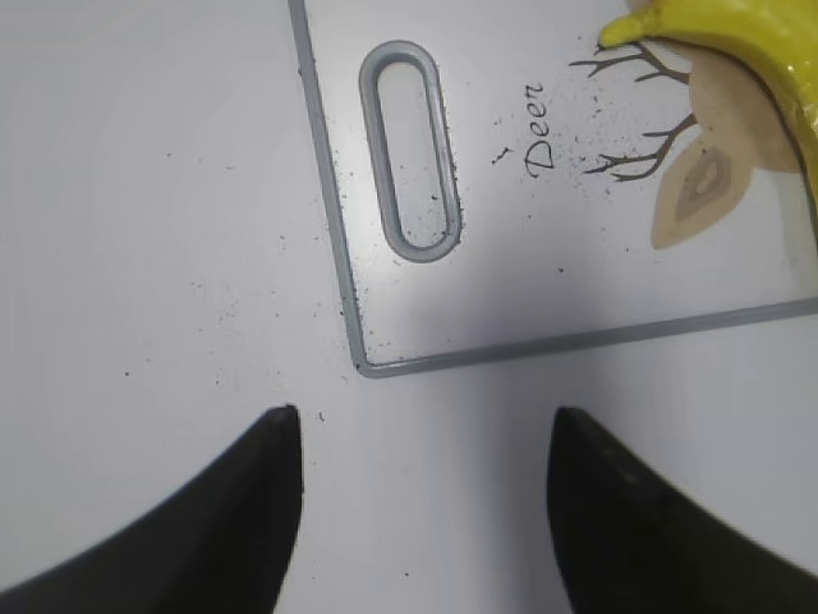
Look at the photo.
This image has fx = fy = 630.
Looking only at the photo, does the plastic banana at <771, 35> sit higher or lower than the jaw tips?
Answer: The plastic banana at <771, 35> is higher in the photo.
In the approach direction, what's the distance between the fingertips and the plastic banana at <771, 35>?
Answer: Still 19.2 cm.
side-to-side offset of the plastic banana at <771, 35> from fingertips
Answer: Should be 15.0 cm to the right.
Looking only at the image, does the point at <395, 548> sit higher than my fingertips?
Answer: No.
